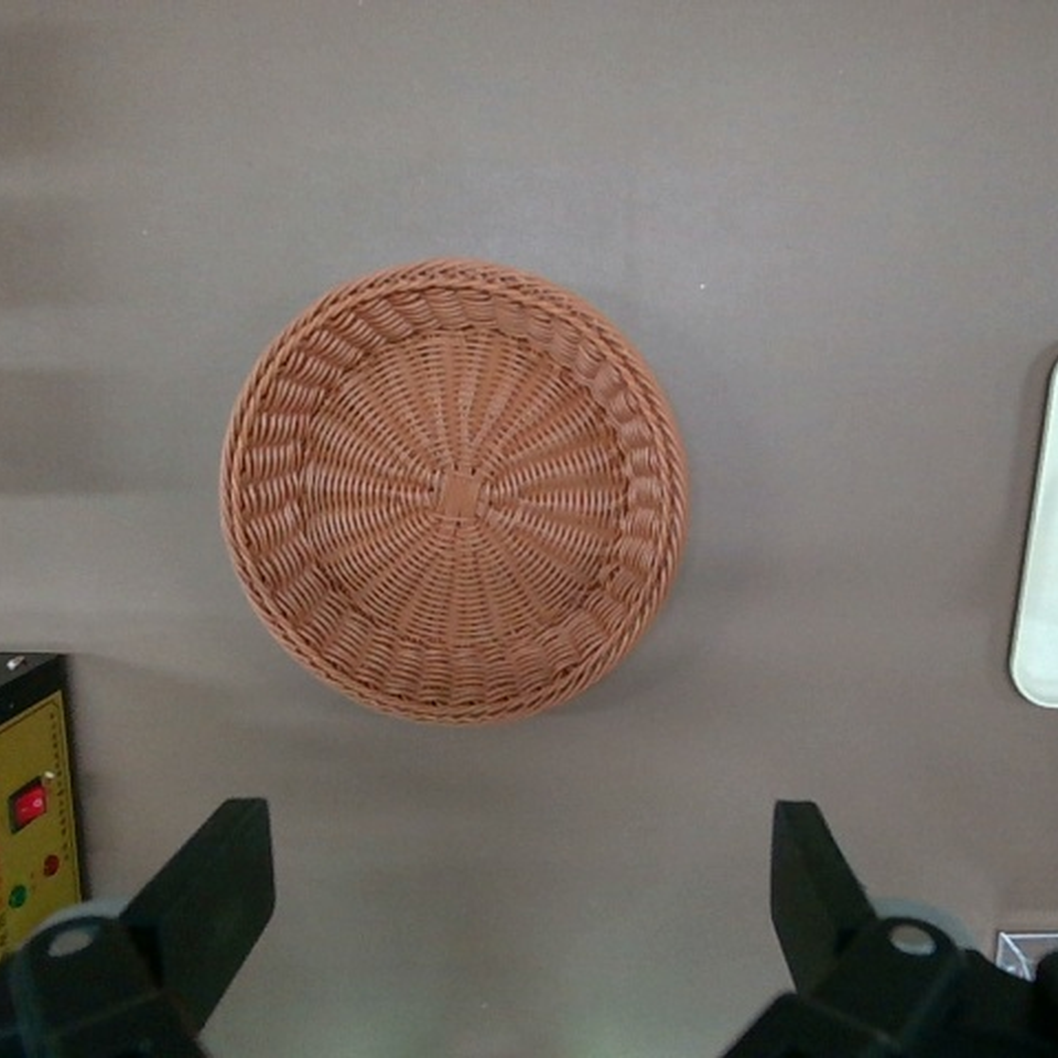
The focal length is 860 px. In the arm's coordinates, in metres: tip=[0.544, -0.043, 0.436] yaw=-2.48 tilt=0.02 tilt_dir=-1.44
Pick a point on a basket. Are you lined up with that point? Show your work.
Basket: pixel (457, 505)
Spot straight below the gripper: (565, 524)
Offset right in the picture ≈ -0.073 m
Offset up in the picture ≈ 0.014 m
Picture right, in the arm's axes = (cos(yaw), sin(yaw)) = (cos(-2.48), sin(-2.48)) = (-0.789, -0.614)
Picture up, in the arm's axes = (-sin(yaw), cos(yaw)) = (0.614, -0.789)
Move = offset right × picture right + offset up × picture up = -0.073 × (-0.789, -0.614) + 0.014 × (0.614, -0.789) = (0.066, 0.034) m
Target = tip + move = (0.544, -0.043) + (0.066, 0.034) = (0.610, -0.009) m
Distance to move = √(0.066² + 0.034²) = 0.074 m
Lined up (within 0.02 m)? 0.074 ≥ 0.02, so no
